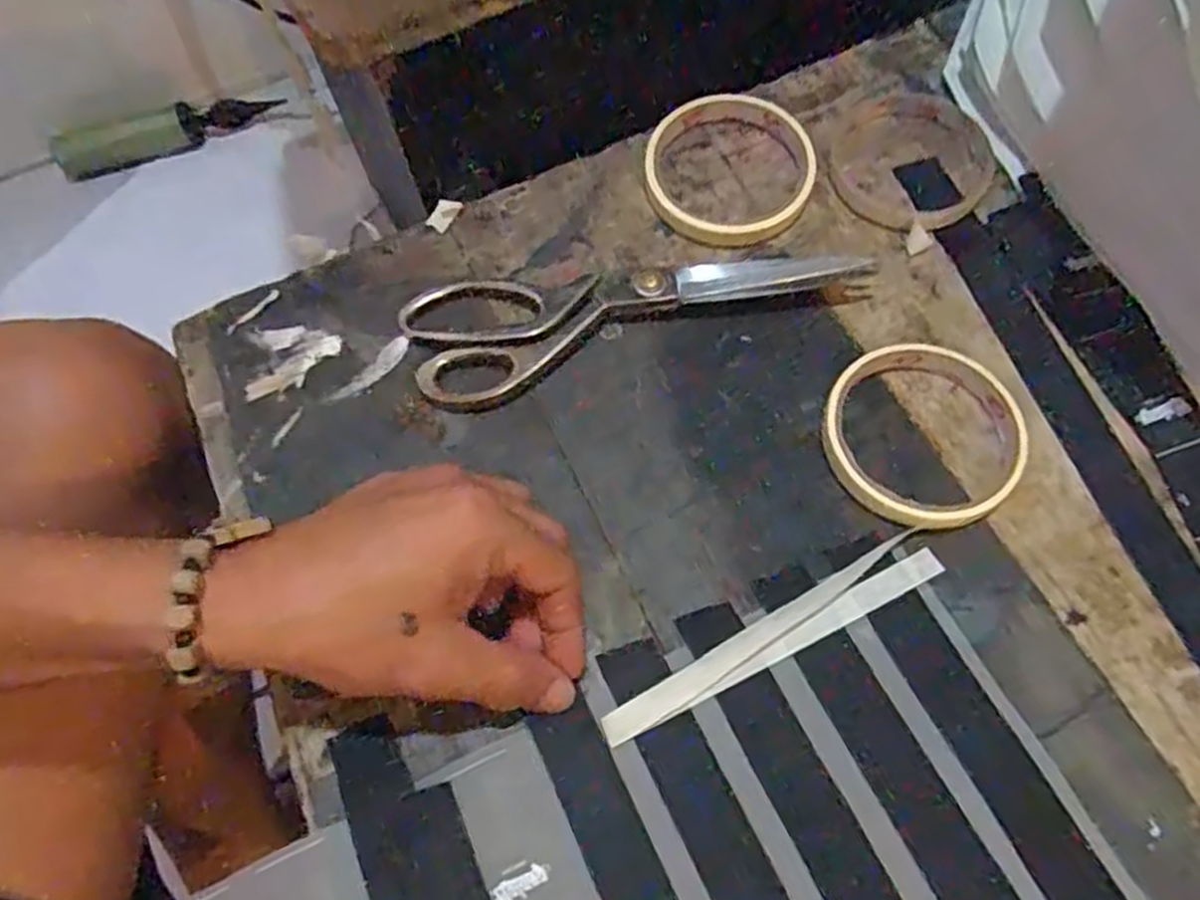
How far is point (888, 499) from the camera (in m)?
0.352
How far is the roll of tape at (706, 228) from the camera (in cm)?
41.7
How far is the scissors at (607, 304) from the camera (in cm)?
39.2
